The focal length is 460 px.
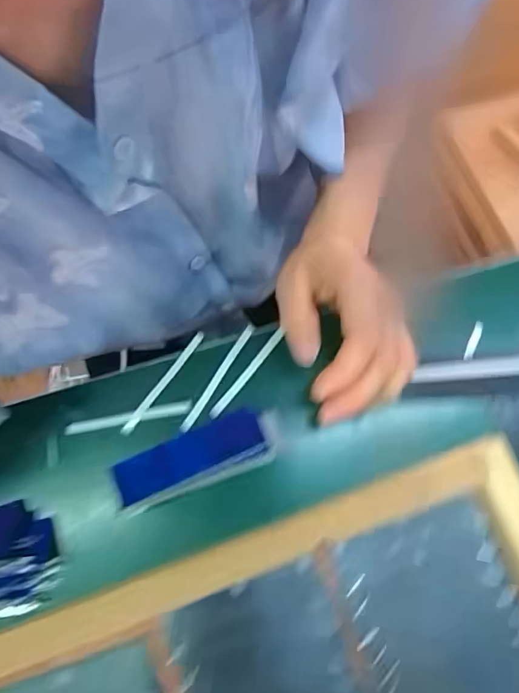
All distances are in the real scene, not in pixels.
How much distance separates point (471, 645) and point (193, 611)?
153 mm

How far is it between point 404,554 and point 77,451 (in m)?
0.209

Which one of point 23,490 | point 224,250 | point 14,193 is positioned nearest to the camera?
point 14,193

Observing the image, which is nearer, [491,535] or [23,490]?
[491,535]

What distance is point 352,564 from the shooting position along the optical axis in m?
0.271

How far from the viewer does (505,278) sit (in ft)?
1.098

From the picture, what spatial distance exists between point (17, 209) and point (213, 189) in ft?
0.354

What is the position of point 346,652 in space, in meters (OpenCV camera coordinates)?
(0.048, 0.165, 0.264)

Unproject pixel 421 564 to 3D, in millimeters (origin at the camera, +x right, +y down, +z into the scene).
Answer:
(92, 121, 267)

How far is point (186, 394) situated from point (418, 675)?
0.204m

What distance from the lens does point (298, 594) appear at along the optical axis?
272 millimetres

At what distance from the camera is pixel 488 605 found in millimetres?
263

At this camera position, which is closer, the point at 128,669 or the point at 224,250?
the point at 128,669

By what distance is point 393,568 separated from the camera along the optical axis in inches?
10.55

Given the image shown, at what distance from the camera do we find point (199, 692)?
0.863ft

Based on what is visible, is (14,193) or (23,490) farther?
(23,490)

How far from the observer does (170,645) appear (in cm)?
26.7

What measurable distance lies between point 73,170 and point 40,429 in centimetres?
16.6

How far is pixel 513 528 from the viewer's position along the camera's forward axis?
26.3cm

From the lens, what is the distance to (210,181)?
265 millimetres

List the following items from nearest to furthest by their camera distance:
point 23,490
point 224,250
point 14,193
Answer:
1. point 14,193
2. point 23,490
3. point 224,250

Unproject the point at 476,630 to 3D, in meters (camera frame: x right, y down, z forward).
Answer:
(0.119, 0.154, 0.261)

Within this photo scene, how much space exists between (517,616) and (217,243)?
288 mm
